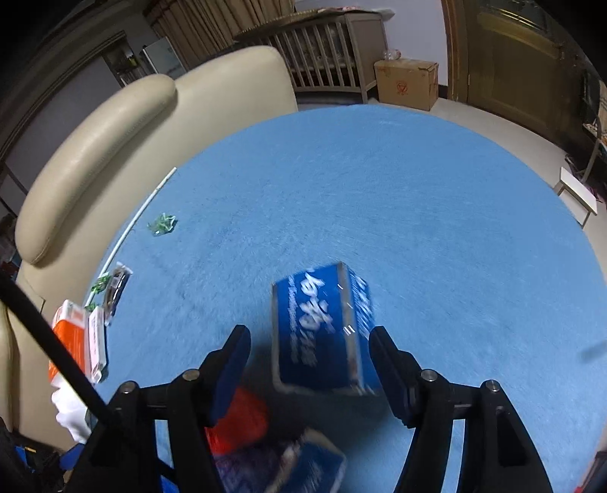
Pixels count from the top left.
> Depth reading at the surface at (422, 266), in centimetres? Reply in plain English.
Looks like 17.5 centimetres.
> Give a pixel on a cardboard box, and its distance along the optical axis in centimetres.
(405, 83), 120.7 centimetres
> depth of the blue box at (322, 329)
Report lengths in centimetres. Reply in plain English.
14.1 centimetres, roughly.
